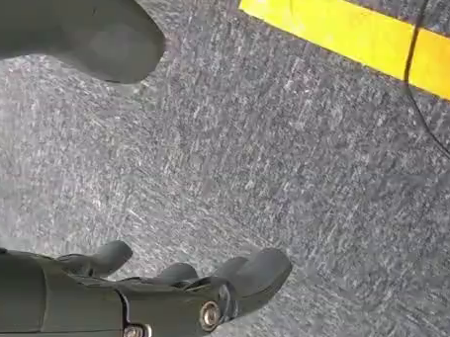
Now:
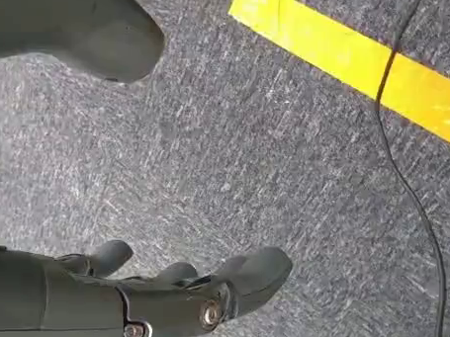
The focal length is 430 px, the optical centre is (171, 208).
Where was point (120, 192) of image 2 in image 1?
[142, 200]
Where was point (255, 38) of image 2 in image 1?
[268, 29]
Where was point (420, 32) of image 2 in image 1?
[442, 3]
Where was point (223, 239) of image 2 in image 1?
[251, 238]
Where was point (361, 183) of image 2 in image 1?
[392, 167]
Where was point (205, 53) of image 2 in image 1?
[218, 51]
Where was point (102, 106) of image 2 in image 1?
[118, 115]
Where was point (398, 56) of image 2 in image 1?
[421, 32]
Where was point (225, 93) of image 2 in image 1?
[242, 89]
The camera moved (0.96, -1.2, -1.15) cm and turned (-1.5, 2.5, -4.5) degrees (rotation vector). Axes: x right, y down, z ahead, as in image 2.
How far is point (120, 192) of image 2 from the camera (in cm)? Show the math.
Match in image 1: (142, 200)
Lens distortion: small
With the camera's turn undone = (142, 200) rotated by (1.5, -2.5, 4.5) degrees = (124, 186)
Shift in y = 186 - 192 = -6 px, too small to triangulate
Depth ≈ 82.1 cm
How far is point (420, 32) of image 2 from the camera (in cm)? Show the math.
Match in image 1: (442, 3)
Lens distortion: small
With the camera's turn undone = (442, 3) rotated by (1.5, -2.5, 4.5) degrees = (435, 16)
Shift in y = 16 - 32 = -16 px
Pixels from centre = 16 - 208 = -192 px
Depth = (focal length · move down - pixels from centre · move ahead) / shift = (430 · (-1.2) - (-192) · (-1.15)) / (-16) = (-516 - 220.8) / (-16) = -736.8 / (-16) = 46.0 cm
